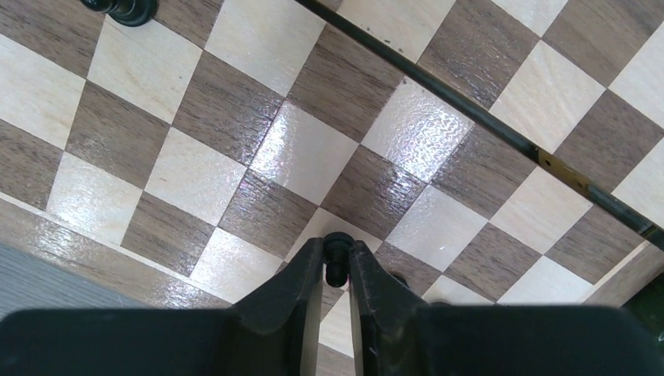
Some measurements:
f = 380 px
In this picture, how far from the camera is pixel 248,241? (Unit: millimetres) 156
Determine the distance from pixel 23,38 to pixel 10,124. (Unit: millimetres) 32
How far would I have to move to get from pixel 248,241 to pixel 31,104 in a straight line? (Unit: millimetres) 90
